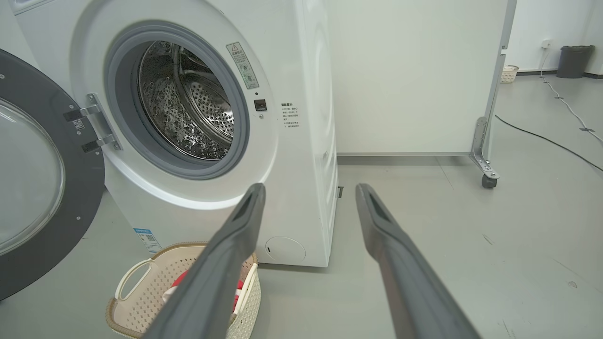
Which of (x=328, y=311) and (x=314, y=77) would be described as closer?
(x=314, y=77)

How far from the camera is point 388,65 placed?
84.5 cm

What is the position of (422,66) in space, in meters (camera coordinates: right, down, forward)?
(0.436, -0.364, 0.821)

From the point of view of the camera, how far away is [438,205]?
79.6 centimetres

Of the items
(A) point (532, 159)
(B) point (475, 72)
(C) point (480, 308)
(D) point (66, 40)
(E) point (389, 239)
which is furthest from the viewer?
(A) point (532, 159)

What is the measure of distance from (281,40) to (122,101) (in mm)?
386

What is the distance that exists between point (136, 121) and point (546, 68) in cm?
362.2

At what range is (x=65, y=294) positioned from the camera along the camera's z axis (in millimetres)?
634

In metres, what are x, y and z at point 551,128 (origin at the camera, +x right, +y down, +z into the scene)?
(1.387, -0.220, 1.215)

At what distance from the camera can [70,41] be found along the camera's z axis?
0.409m

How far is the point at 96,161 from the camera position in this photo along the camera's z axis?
48.7 cm

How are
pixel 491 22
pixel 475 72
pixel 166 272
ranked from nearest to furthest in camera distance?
pixel 166 272 → pixel 491 22 → pixel 475 72

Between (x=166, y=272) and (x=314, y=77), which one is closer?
(x=314, y=77)

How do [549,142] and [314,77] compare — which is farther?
[549,142]

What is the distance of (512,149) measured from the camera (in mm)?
1072

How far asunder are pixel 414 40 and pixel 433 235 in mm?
649

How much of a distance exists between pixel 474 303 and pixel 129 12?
35.01 inches

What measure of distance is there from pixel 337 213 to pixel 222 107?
0.533m

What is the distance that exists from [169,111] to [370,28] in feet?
2.325

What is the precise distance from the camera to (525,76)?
2.195m

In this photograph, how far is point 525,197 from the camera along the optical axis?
77.0cm

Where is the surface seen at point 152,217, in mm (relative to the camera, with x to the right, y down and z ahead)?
(-398, 134, 612)

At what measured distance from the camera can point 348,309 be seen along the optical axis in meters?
0.518
